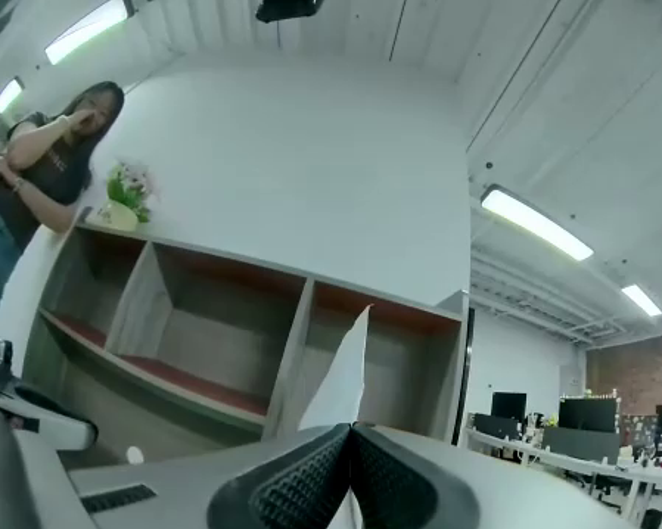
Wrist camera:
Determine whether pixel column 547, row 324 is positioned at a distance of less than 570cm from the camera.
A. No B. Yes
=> B. Yes
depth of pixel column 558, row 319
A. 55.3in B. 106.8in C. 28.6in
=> B. 106.8in
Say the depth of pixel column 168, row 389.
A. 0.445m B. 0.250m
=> B. 0.250m
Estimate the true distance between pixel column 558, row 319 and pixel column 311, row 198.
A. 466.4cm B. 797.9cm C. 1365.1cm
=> A. 466.4cm
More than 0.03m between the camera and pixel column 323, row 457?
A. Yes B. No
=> A. Yes
